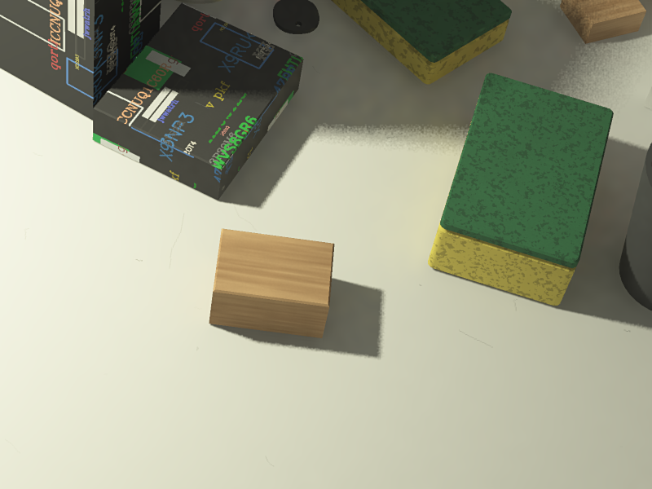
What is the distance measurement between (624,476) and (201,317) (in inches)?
8.61

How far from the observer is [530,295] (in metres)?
0.786

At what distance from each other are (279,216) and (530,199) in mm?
130

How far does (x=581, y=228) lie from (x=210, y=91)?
206 millimetres

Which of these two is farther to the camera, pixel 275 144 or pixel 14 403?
pixel 275 144

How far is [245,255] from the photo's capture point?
29.41 inches

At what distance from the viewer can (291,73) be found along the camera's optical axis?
2.710 feet

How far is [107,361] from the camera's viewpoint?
0.736 metres

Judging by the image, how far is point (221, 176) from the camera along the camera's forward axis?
2.578 feet

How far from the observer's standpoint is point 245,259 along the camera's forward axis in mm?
745

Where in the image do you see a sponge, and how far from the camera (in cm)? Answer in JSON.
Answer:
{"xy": [522, 190], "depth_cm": 78.0}

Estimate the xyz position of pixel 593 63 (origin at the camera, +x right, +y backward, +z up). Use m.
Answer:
(0.156, -0.898, 0.106)

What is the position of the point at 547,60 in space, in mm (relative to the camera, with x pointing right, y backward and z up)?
(129, -895, 107)

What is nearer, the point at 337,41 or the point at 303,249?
the point at 303,249

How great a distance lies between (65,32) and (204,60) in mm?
80

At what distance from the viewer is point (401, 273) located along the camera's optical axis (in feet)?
2.590

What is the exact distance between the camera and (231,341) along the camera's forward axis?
752mm

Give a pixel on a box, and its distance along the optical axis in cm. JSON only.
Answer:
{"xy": [197, 100], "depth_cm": 80.5}

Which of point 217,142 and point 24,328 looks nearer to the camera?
point 24,328
